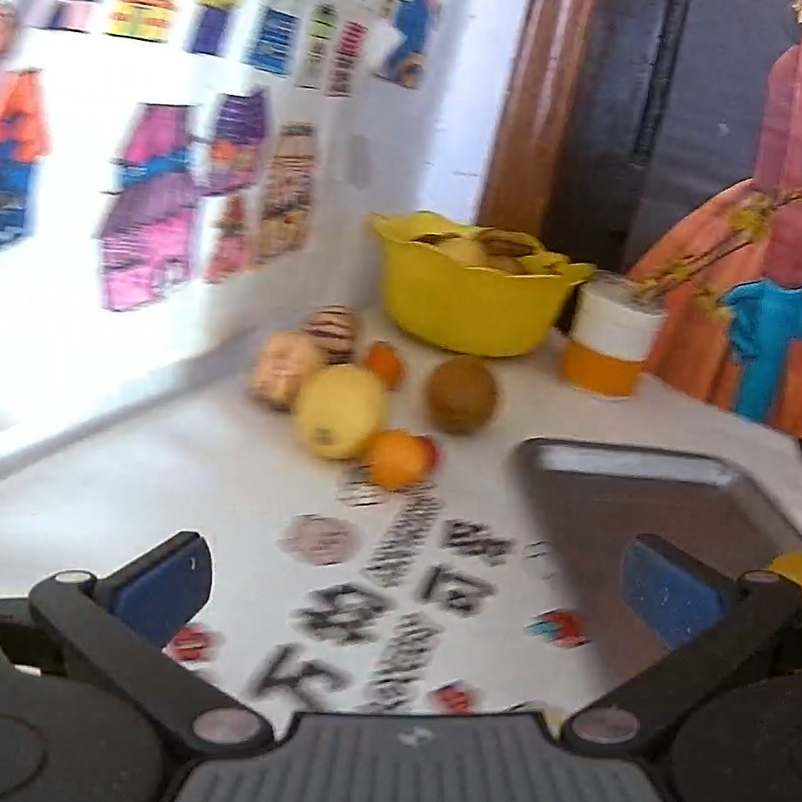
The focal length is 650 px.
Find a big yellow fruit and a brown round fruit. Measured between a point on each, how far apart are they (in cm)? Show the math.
Big yellow fruit: at (341, 404), depth ≈ 36.6 cm
Brown round fruit: at (462, 389), depth ≈ 44.1 cm
Offset in the image plane ≈ 7.4 cm
Depth offset = 44.1 − 36.6 = 7.5 cm
Total distance = √(offset in the image plane² + depth offset²) = √(7.4² + 7.5²) = 10.5 cm
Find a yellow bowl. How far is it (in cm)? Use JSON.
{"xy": [477, 310], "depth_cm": 55.3}
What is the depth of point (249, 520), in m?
0.310
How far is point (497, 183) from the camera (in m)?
0.694
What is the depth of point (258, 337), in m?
0.474
